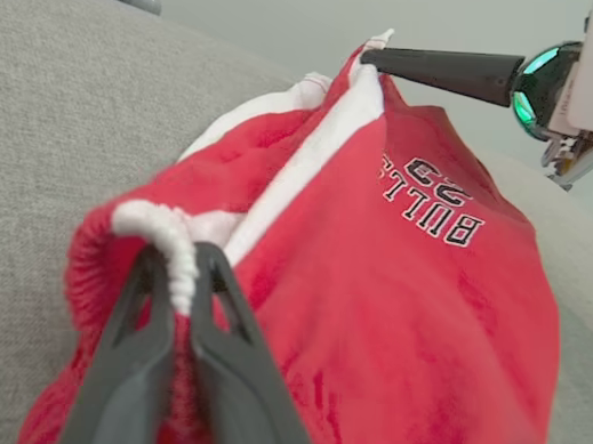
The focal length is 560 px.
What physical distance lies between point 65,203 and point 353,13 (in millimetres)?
656

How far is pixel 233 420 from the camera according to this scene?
70mm

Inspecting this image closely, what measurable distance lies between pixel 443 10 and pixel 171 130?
66.7 cm

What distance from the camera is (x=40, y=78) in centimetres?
19.8

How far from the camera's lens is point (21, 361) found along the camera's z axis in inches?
4.85

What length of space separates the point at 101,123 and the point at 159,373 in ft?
0.494

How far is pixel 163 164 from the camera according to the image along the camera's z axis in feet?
0.691

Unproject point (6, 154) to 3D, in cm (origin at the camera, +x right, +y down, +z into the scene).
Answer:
(-8.9, -2.1, 16.1)

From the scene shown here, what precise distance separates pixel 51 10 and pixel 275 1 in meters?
0.480

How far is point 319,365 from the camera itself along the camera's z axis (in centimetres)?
16.6

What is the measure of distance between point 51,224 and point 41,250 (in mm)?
11

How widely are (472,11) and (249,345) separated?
83.6cm

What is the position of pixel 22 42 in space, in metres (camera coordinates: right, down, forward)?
(-0.109, -0.072, 0.209)

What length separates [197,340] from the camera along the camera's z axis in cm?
8.0

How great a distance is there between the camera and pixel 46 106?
0.620 ft

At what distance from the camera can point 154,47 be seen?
284 mm

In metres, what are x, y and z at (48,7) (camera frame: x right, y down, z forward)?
(-0.116, -0.102, 0.247)

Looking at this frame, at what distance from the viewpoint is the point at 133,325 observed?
8.5cm
